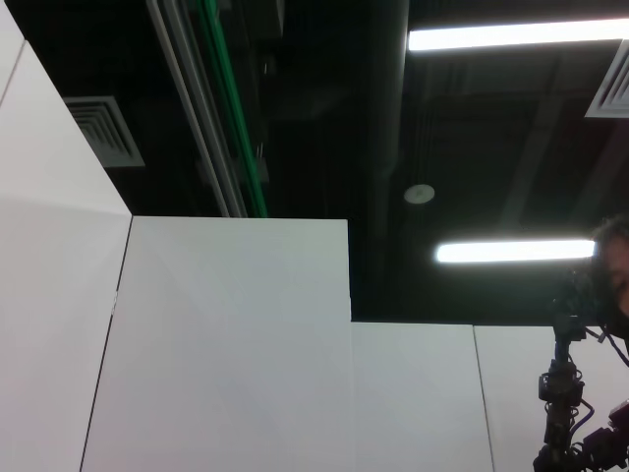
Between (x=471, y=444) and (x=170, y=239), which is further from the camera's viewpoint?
(x=471, y=444)

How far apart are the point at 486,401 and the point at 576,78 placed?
222.4 cm

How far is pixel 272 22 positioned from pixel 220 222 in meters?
1.829

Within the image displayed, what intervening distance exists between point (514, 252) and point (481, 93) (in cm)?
147.8

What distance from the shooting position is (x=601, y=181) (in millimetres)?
3827

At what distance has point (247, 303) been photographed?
1.004 m

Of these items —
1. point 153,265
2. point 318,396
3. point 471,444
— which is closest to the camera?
point 318,396

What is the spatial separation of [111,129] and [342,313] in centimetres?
260.9

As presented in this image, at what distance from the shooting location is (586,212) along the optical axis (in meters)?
4.139

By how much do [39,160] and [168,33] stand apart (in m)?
1.790

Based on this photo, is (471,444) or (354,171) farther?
(354,171)

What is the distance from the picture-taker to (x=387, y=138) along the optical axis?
10.558ft

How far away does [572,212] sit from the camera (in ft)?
13.670

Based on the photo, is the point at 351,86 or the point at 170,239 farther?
the point at 351,86

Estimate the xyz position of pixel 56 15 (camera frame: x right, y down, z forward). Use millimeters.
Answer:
(-1104, -984, 2654)

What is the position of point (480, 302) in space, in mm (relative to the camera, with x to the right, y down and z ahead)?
(1284, 473, 4491)

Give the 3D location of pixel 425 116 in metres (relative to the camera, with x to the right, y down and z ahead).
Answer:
(0.692, -0.727, 3.555)

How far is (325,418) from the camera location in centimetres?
89.4

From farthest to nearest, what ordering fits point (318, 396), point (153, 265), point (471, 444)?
point (471, 444), point (153, 265), point (318, 396)

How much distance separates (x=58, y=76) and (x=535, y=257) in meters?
3.304

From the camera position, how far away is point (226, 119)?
2899mm

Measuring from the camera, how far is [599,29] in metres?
2.748

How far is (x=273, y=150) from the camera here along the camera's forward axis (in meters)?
3.589
